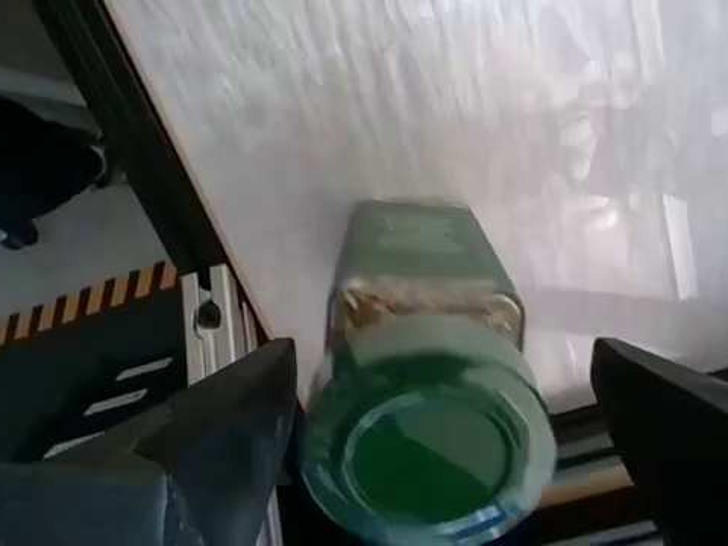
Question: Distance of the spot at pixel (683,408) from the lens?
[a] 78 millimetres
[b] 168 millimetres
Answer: a

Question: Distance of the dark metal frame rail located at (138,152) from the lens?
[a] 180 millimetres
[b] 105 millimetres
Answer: a

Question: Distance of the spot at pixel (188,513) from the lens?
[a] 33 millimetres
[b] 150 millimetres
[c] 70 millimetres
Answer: c

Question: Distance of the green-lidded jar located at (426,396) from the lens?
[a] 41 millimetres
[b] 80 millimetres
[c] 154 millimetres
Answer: b

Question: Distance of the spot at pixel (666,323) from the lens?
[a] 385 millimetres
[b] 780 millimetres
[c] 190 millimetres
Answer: c

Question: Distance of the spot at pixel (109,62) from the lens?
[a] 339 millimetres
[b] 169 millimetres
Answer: b

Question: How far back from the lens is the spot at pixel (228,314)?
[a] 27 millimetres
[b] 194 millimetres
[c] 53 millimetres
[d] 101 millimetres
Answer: b

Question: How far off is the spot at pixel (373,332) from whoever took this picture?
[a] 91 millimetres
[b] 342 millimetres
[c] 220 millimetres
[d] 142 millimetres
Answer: a

